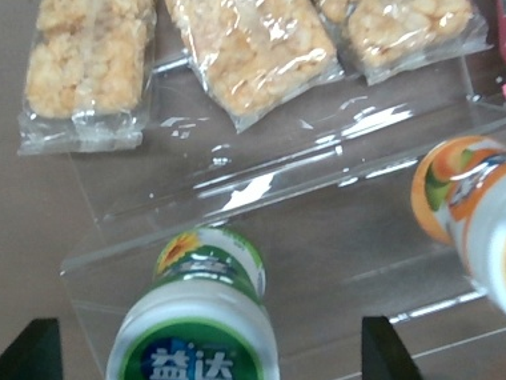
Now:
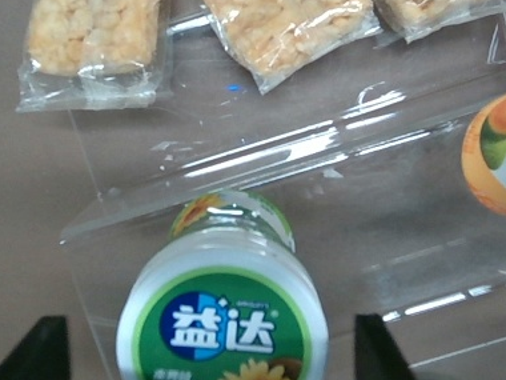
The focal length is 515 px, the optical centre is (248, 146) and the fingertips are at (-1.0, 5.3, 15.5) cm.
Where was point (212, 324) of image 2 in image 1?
[183, 362]
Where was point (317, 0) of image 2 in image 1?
[286, 48]
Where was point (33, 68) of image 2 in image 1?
[31, 116]
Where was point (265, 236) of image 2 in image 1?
[232, 283]
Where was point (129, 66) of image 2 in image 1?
[117, 111]
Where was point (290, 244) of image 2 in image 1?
[260, 276]
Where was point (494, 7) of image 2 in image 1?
[448, 51]
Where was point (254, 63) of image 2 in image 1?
[231, 105]
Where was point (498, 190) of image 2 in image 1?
[438, 229]
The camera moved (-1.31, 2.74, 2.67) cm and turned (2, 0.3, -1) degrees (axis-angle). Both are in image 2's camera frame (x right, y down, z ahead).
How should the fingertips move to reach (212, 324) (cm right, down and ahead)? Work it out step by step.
Match in image 1: (183, 362)
Lens distortion: small
With the camera's turn undone = (183, 362) rotated by (-2, -0.3, 1) degrees = (175, 382)
Shift in y = 382 - 324 = 58 px
Pixels from centre = 382 - 146 = 236 px
Depth = (focal length · move down - pixels from centre · move ahead) / shift = (515 · 2.74 - 236 · 2.67) / 58 = (1411.1 - 630.12) / 58 = 780.98 / 58 = 13.5 cm
Right of the camera = (x - centre x) · depth / focal length = (212 - 248) · 13.5 / 515 = -0.9 cm
Down from the camera = (y - centre y) · depth / focal length = (324 - 146) · 13.5 / 515 = 4.7 cm
From the fingertips = (right, down, depth) - fingertips = (-0.9, 4.7, 13.5) - (-1.0, 5.3, 15.5) = (0.1, -0.6, -2.0) cm
Between the fingers? yes
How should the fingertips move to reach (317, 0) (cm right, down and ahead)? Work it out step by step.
Match in image 1: (286, 48)
Lens distortion: small
With the camera's turn undone = (286, 48) rotated by (-2, -0.3, 1) degrees = (285, 67)
Shift in y = 67 - 0 = 67 px
Pixels from centre = 67 - 146 = -79 px
Depth = (focal length · move down - pixels from centre · move ahead) / shift = (515 · 2.74 - (-79) · 2.67) / 67 = (1411.1 - (-210.93)) / 67 = 1622.03 / 67 = 24.2 cm
Right of the camera = (x - centre x) · depth / focal length = (317 - 248) · 24.2 / 515 = 3.2 cm
Down from the camera = (y - centre y) · depth / focal length = (0 - 146) · 24.2 / 515 = -6.9 cm
From the fingertips = (right, down, depth) - fingertips = (3.2, -6.9, 24.2) - (-1.0, 5.3, 15.5) = (4.2, -12.2, 8.7) cm
Between the fingers? no
